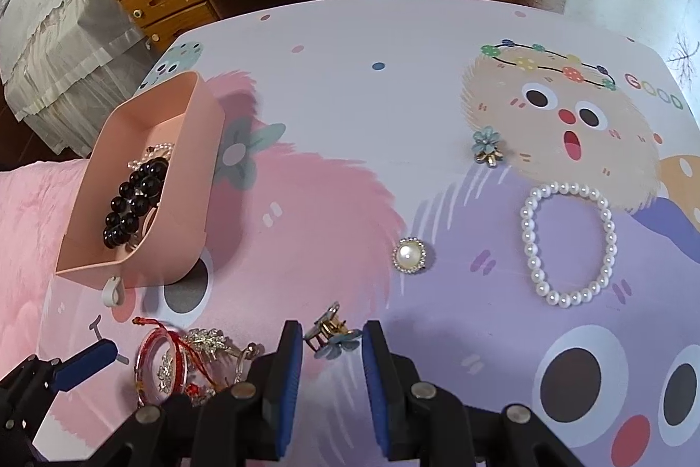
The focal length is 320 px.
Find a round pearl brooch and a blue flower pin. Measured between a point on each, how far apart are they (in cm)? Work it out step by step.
Round pearl brooch: pixel (411, 255), depth ≈ 16.8 cm
Blue flower pin: pixel (487, 146), depth ≈ 17.0 cm
Difference in the image plane ≈ 8.3 cm
Depth difference = 17.0 - 16.8 = 0.2 cm
Distance = √(difference in the image plane² + depth difference²) = √(8.3² + 0.2²) = 8.3 cm
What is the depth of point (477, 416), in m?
0.07
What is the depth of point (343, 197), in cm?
19.4
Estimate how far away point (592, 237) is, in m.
0.14
